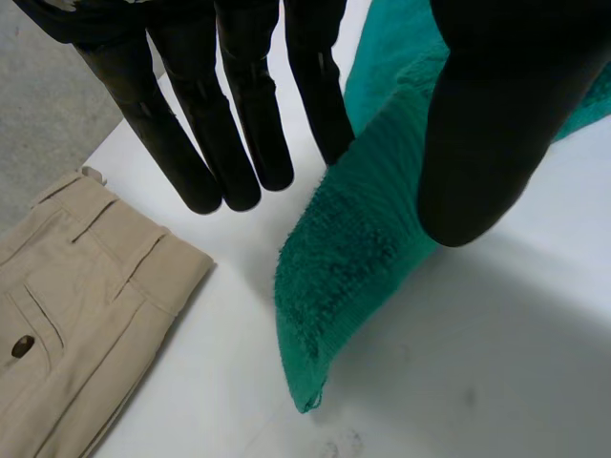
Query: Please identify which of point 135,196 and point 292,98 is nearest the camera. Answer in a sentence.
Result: The closer one is point 292,98.
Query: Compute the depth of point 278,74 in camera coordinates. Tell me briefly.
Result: 0.325 m.
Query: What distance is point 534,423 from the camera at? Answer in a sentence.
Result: It's about 0.104 m away.
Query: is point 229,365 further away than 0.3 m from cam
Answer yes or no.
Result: No.
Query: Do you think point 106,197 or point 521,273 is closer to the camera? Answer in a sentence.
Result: It looks like point 521,273 is nearer.
